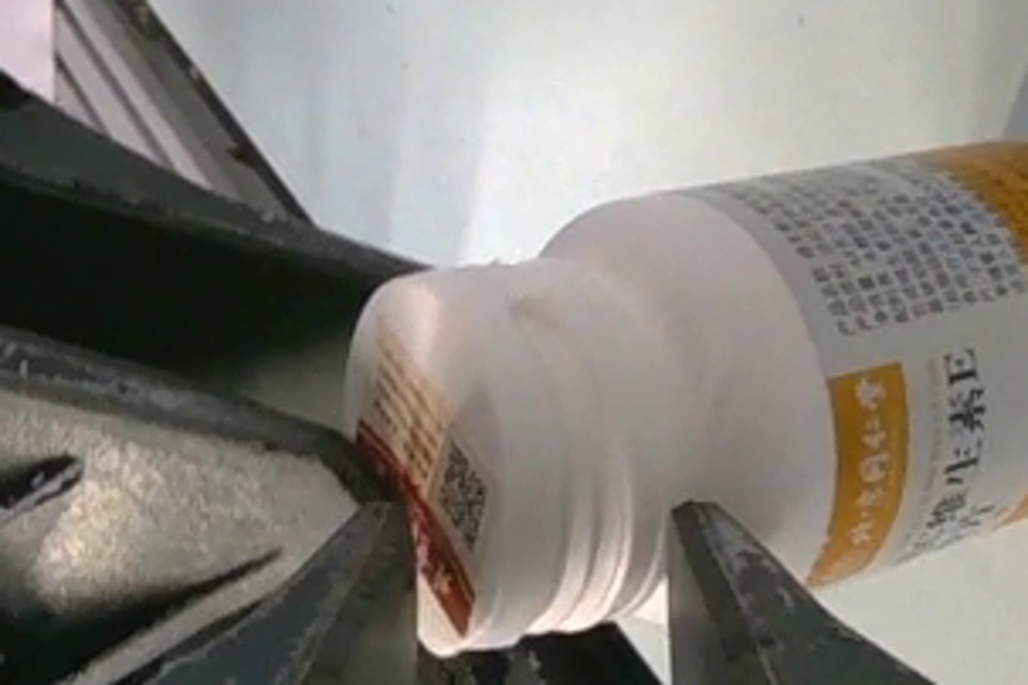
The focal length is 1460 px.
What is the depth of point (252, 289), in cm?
18.3
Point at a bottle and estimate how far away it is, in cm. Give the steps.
Location: (880, 350)
Opposite edges: (760, 181), (835, 578)
Apparent span = sqrt((835 - 760)**2 + (578 - 181)**2) = 404 px
Real span ~ 4.5 cm
Distance = focal length * real span / apparent span = 1460 * 4.5 / 404 = 16.3 cm
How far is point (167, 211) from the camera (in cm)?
18.3
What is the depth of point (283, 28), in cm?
43.8
